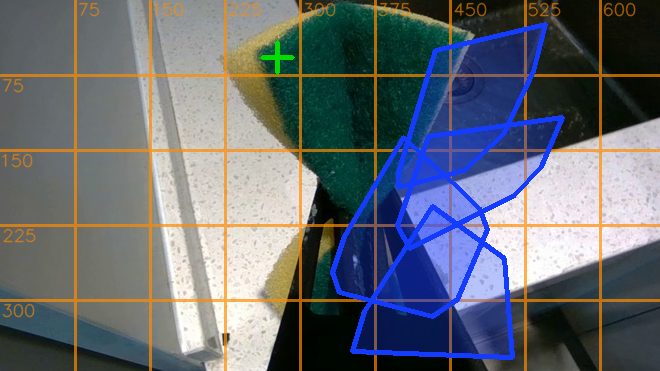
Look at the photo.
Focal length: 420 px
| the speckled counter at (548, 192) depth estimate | 351 mm |
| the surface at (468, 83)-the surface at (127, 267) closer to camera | the surface at (127, 267) |
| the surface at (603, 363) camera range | 883 mm |
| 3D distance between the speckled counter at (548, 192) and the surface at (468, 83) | 411 mm |
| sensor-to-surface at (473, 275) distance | 314 mm |
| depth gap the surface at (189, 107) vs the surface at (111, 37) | 88 mm |
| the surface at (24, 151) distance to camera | 152 mm |
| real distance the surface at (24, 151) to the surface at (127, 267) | 81 mm |
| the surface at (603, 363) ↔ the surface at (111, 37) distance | 1056 mm |
